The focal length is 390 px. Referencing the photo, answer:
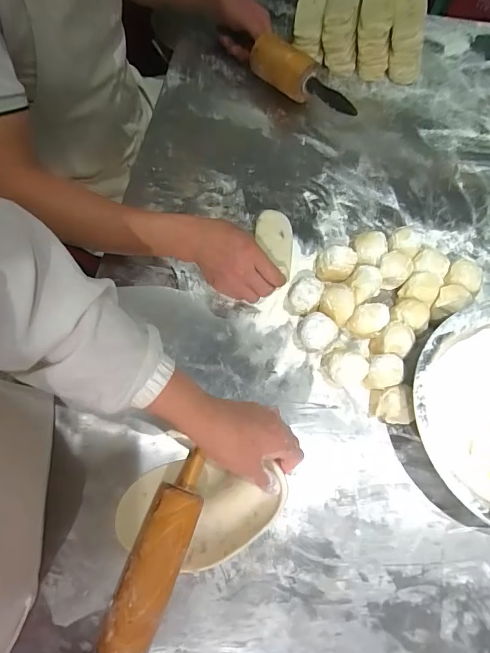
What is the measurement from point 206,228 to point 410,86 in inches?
21.35

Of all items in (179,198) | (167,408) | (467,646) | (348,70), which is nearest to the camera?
(167,408)

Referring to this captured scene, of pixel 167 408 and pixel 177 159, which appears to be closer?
pixel 167 408

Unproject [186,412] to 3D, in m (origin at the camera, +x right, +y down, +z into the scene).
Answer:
(-0.057, 0.084, 0.386)

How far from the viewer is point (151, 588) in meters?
0.415

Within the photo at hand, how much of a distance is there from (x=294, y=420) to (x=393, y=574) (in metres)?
0.217

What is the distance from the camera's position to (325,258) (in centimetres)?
57.7

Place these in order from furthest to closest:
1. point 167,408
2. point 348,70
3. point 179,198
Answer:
point 348,70 → point 179,198 → point 167,408

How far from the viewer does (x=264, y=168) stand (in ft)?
2.248

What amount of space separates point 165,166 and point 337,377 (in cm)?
46.1

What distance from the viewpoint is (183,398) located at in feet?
1.264

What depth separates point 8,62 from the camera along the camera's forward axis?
477 mm

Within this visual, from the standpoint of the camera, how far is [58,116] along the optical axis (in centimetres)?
68.3

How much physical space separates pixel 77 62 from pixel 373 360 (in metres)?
0.648

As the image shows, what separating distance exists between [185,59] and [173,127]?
0.689 ft

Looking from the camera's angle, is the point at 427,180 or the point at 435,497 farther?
the point at 427,180

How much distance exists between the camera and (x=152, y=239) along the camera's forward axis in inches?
21.19

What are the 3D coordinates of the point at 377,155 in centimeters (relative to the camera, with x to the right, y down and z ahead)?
(23.3, -30.2, 69.0)

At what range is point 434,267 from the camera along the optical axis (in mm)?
572

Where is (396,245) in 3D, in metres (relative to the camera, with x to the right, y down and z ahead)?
(0.225, -0.120, 0.580)

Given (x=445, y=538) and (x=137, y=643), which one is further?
(x=445, y=538)

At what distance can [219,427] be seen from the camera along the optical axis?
39.8 cm

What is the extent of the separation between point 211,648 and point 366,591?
0.193m
